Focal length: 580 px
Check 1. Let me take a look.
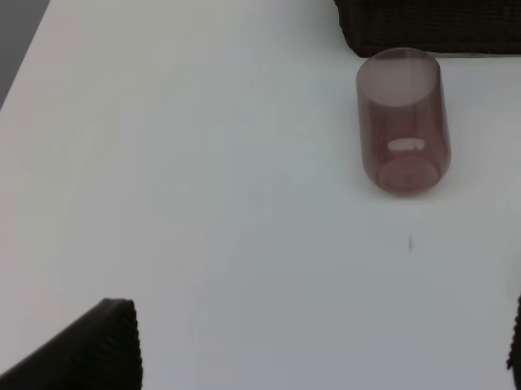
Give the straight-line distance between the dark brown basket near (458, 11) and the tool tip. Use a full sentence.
The separation between the fingertips and the dark brown basket near (458, 11) measures 0.385 m.
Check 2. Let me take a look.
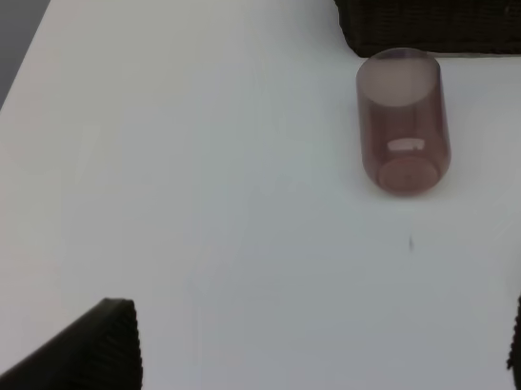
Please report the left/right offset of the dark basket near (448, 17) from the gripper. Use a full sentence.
Relative to the jaws, the side-to-side position of the dark basket near (448, 17) is 0.109 m to the right.
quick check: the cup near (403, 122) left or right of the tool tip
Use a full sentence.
To grasp the cup near (403, 122), the jaws have to slide right.
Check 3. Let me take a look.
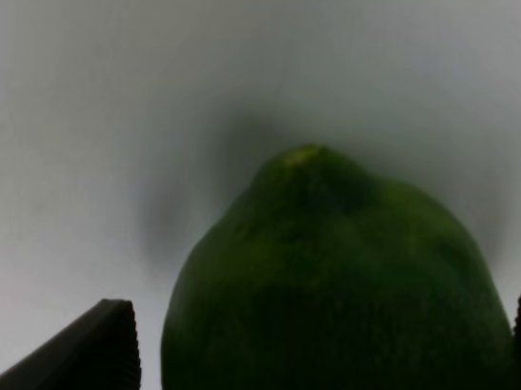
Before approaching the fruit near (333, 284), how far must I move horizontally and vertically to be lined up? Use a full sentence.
In the plane perpendicular to the gripper's axis, the tool must move to align with the fruit near (333, 284) by 0.000 m to the right and 0.024 m up.
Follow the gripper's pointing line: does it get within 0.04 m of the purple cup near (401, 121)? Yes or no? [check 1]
no
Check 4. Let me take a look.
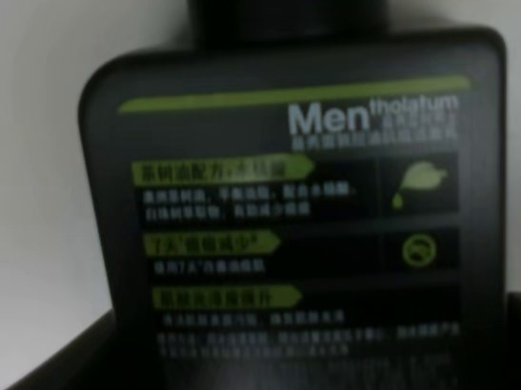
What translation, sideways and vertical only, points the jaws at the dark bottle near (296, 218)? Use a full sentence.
To face the dark bottle near (296, 218) head-on, the hand should translate 0.005 m to the left and 0.039 m up.
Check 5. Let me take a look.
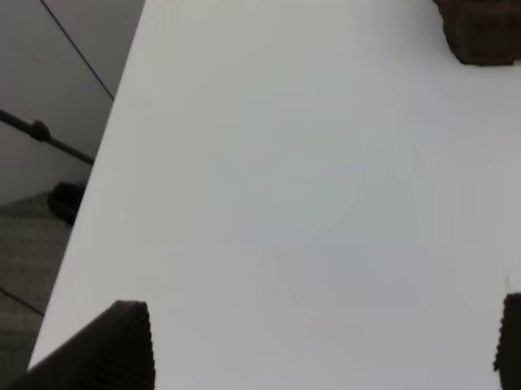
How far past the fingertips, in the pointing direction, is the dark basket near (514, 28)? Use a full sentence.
In the pointing direction, the distance still to close between the jaws and the dark basket near (514, 28) is 0.360 m.
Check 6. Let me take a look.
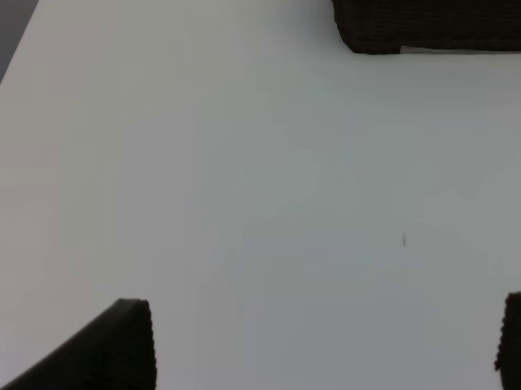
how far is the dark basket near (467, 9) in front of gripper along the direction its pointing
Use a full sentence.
Counting only the direction the gripper points, the dark basket near (467, 9) is ahead of the jaw tips by 0.408 m.
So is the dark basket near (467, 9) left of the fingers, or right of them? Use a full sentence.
In the photo, the dark basket near (467, 9) is found to the right of the gripper.
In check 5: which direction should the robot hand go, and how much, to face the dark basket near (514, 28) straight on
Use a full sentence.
In the plane perpendicular to the gripper's axis, the tool must move to align with the dark basket near (514, 28) by 0.159 m to the right and 0.002 m up.
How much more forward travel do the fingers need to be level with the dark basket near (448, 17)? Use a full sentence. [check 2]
Along where the gripper points, the separation between its tips and the dark basket near (448, 17) is 0.372 m.
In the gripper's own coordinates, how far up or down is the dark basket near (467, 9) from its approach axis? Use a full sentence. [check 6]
Relative to where the jaws point in the wrist view, the dark basket near (467, 9) is 0.010 m up.
